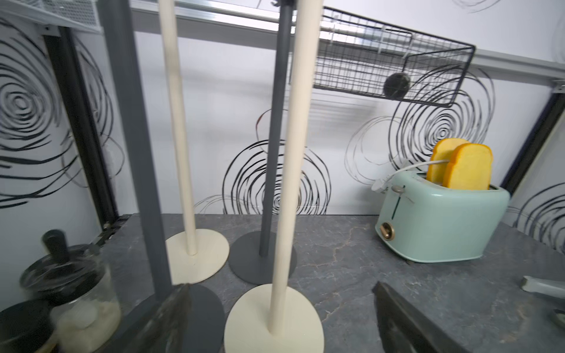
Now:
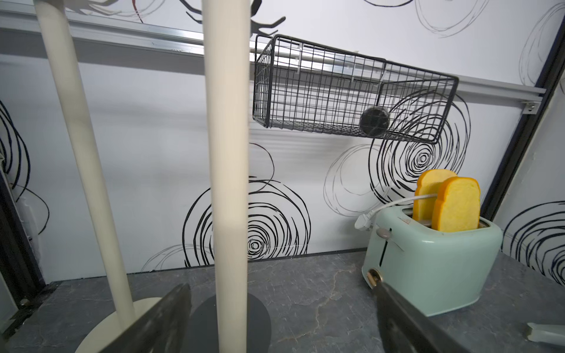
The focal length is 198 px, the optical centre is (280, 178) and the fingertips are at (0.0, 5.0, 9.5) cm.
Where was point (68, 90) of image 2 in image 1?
[171, 47]
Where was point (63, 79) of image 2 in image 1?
[169, 38]
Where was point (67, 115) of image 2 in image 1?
[169, 69]
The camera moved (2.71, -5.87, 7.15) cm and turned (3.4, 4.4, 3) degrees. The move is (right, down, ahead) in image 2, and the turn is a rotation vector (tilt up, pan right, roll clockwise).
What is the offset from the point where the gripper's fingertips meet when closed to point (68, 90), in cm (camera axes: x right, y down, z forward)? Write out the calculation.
In image 1: (171, 47)
Lens distortion: small
Without the rotation = (171, 47) rotated by (-3.4, -4.4, -3) degrees = (148, 64)
Parallax in x = 148 − 68 = 80 px
Pixels from centre = 148 − 280 = -132 px
Depth = (focal length × move right − pixels from centre × move ahead) / parallax = (198 × 2.71 − (-132) × 7.15) / 80 = (536.58 − (-943.8)) / 80 = 1480.38 / 80 = 18.5 cm
Right of the camera ≈ -19.9 cm
Down from the camera ≈ -7.8 cm
Offset = (right, down, depth) − fingertips = (-19.9, -7.8, 18.5) − (0.0, 5.0, 9.5) = (-19.9, -12.8, 9.0) cm
Between the fingers? no
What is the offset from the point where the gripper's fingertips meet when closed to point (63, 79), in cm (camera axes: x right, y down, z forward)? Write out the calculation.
In image 1: (169, 38)
Lens distortion: small
Without the rotation = (169, 38) rotated by (-3.4, -4.4, -3) degrees = (146, 55)
Parallax in x = 146 − 63 = 83 px
Pixels from centre = 146 − 280 = -134 px
Depth = (focal length × move right − pixels from centre × move ahead) / parallax = (198 × 2.71 − (-134) × 7.15) / 83 = (536.58 − (-958.1)) / 83 = 1494.68 / 83 = 18.0 cm
Right of the camera ≈ -19.8 cm
Down from the camera ≈ -8.5 cm
Offset = (right, down, depth) − fingertips = (-19.8, -8.5, 18.0) − (0.0, 5.0, 9.5) = (-19.8, -13.5, 8.5) cm
Between the fingers? no
